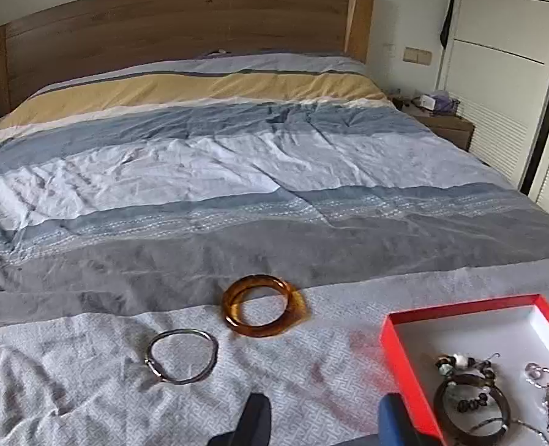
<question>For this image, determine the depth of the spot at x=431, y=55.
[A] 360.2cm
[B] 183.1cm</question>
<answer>[B]</answer>
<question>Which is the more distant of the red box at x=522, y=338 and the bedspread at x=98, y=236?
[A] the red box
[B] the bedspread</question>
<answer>[B]</answer>
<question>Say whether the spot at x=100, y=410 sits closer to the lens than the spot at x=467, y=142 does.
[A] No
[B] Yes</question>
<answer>[B]</answer>
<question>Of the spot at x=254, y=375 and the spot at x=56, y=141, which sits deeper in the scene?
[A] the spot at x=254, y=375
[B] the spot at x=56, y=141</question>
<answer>[B]</answer>
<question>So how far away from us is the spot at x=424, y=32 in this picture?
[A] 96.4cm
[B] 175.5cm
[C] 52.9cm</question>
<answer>[B]</answer>
